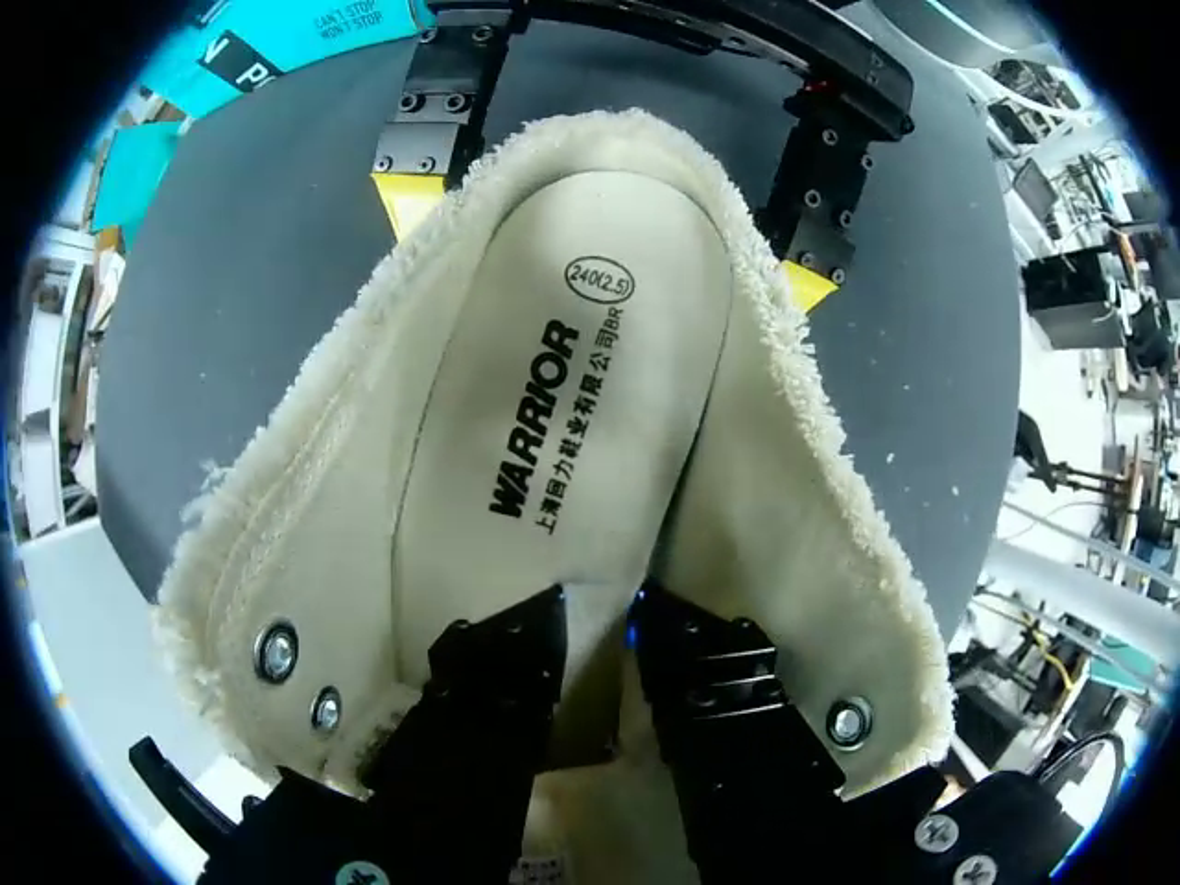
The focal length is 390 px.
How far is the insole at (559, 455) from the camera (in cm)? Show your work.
Physical size ≈ 6.4 cm
Endpoints: (424, 416), (673, 488)
Size in the image = √((673 − 424)² + (488 − 416)²) = 259 px
Distance = focal length × physical size / size in the image = 390 × 6.4 / 259 = 9.6 cm
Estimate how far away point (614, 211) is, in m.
0.08
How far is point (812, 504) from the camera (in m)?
0.07
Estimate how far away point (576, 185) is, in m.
0.08
